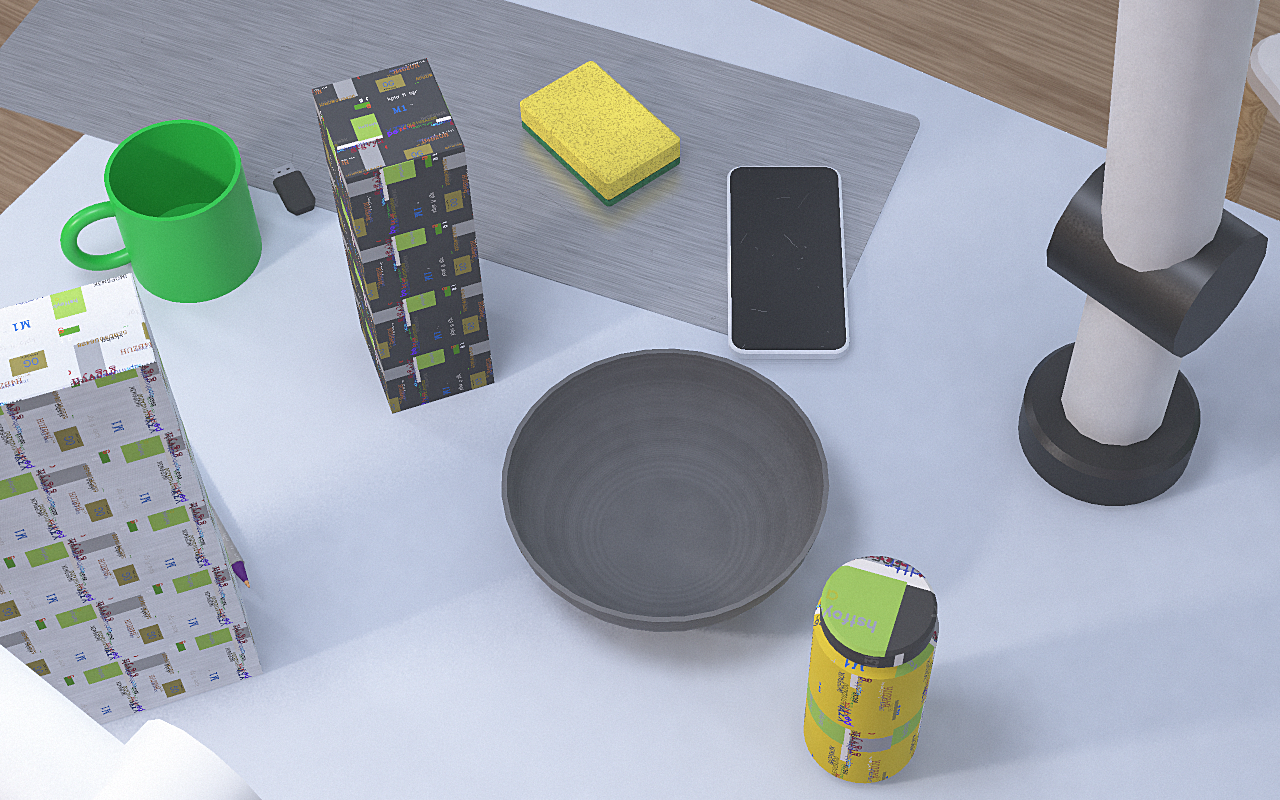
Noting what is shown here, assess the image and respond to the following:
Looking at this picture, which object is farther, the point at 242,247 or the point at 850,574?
the point at 242,247

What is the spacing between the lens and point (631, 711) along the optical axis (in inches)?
44.85

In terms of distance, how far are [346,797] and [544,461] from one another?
221 millimetres

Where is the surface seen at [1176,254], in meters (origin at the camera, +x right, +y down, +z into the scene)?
(0.269, -0.073, 1.048)

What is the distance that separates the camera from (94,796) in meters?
0.594

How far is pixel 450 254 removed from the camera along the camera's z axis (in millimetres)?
1162

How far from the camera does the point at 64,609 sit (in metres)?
1.045

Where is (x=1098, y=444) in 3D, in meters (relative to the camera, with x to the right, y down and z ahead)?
(0.261, 0.025, 1.194)

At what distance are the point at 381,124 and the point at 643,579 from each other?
29.3 centimetres

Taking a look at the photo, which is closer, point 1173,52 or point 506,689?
point 1173,52

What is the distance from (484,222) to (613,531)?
0.825ft

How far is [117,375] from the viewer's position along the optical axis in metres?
0.921

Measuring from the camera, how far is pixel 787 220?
4.361 feet

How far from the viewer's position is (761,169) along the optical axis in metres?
1.355

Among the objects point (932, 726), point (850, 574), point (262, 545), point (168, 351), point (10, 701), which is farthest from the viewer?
point (168, 351)

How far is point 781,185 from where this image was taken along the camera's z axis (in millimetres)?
1347

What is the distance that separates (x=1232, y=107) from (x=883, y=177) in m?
0.420
